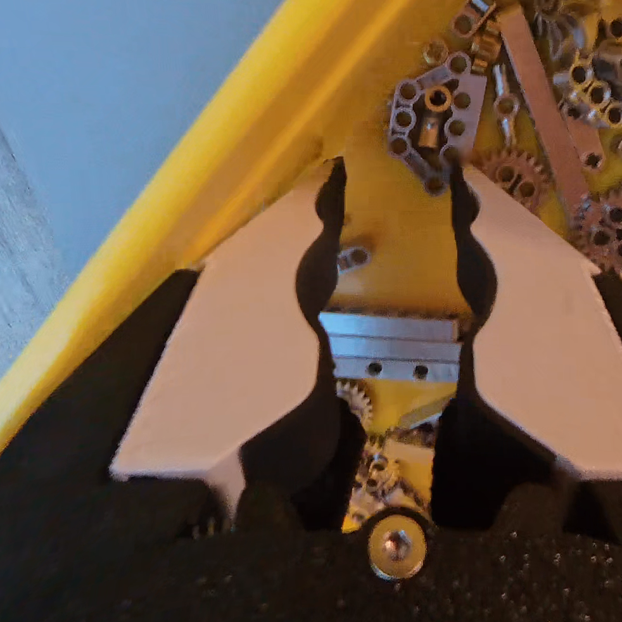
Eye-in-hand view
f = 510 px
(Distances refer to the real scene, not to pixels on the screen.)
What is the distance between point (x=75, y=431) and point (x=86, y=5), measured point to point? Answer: Roughly 13.4 centimetres.
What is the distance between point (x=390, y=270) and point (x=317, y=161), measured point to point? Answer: Roughly 4.8 centimetres.
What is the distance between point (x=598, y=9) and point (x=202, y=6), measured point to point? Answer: Roughly 11.0 centimetres.
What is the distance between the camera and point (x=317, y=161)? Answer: 14.0 centimetres.
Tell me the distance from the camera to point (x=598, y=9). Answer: About 10.4 centimetres from the camera.
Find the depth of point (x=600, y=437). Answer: I'd estimate 6.5 centimetres.
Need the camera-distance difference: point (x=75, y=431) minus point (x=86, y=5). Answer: Depth difference is -7.4 centimetres.
